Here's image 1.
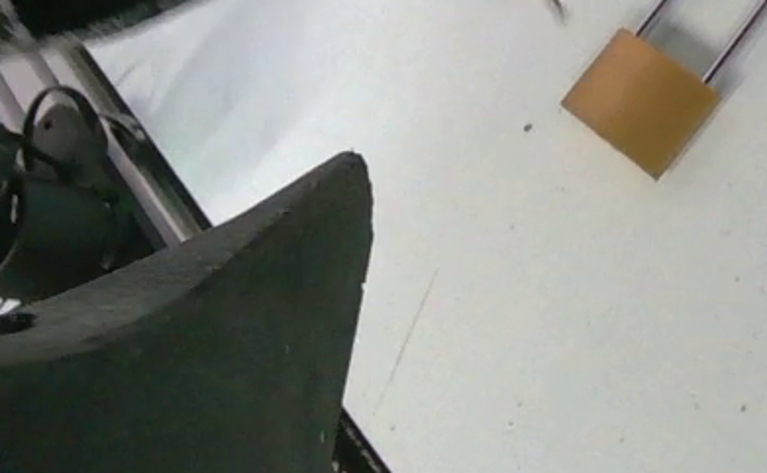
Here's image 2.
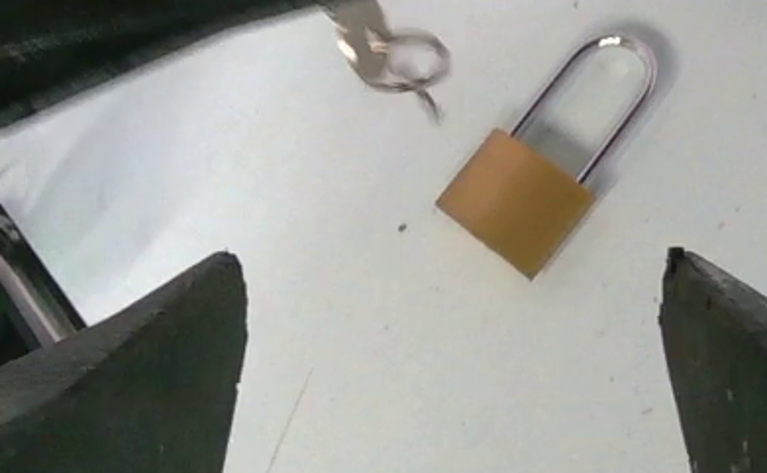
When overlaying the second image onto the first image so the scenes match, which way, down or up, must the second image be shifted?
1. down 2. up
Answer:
2
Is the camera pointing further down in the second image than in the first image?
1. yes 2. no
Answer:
2
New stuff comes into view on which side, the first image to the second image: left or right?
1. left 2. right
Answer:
2
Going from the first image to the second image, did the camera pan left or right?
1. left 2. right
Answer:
2
